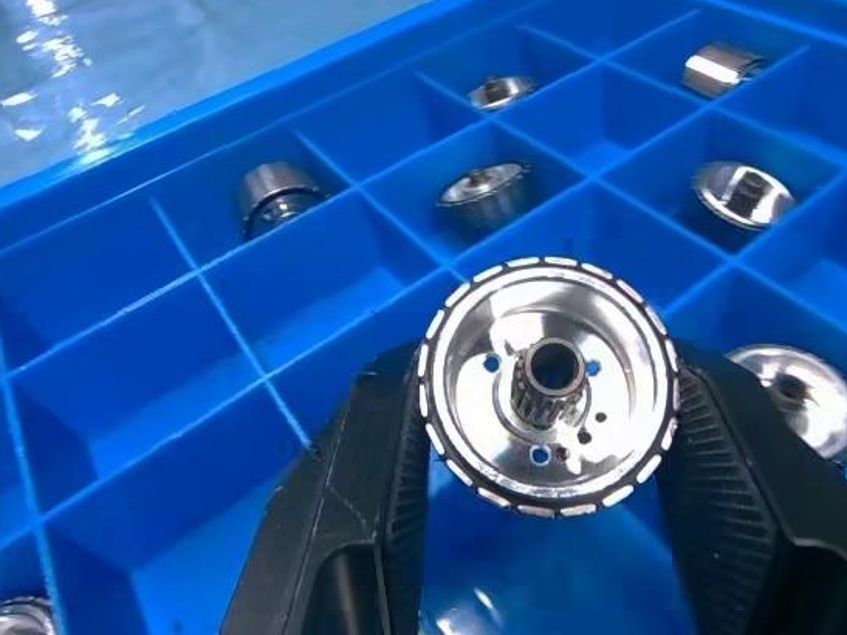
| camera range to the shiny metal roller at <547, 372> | 88 mm |
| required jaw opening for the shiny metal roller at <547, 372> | 35 mm |
